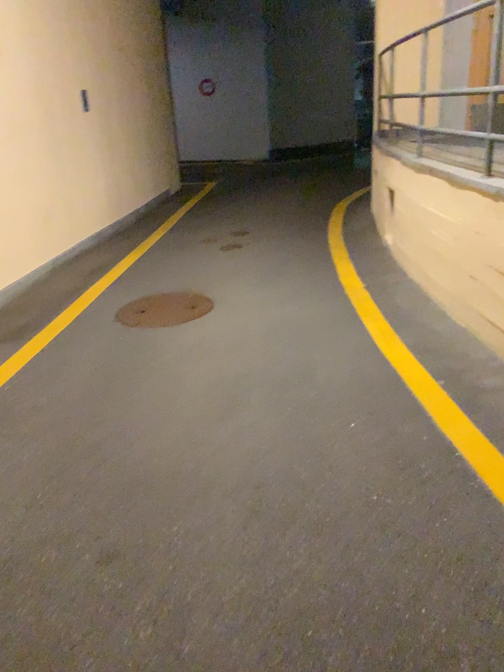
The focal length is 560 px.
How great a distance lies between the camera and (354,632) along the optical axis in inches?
62.8

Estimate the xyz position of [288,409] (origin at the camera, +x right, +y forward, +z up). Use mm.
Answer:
(188, 2768, -402)

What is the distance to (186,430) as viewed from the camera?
2.66 m

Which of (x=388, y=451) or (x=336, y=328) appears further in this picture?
(x=336, y=328)

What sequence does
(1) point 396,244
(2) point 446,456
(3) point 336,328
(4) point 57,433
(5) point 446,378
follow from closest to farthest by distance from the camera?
(2) point 446,456 < (4) point 57,433 < (5) point 446,378 < (3) point 336,328 < (1) point 396,244

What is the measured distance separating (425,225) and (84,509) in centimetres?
297

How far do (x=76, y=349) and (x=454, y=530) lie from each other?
8.77 feet

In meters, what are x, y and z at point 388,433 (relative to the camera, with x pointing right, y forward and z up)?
(0.62, 2.51, -0.47)

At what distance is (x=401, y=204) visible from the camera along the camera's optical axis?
443cm

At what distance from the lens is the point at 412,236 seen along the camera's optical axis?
4.30 meters

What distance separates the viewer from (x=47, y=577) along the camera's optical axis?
186 centimetres

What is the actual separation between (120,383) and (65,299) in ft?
5.69

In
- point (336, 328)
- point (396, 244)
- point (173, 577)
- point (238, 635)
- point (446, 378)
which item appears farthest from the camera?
point (396, 244)

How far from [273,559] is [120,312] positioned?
282 centimetres

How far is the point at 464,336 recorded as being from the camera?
3379 millimetres

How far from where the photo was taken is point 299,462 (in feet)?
7.74

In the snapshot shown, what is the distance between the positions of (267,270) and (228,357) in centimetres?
176

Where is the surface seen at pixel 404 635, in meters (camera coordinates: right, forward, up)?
(0.43, 1.58, -0.87)

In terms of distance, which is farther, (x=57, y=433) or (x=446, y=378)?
(x=446, y=378)

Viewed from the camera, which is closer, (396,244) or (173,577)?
(173,577)

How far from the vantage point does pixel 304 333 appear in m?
3.64

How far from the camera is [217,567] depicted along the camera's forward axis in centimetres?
185

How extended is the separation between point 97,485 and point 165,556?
545 millimetres
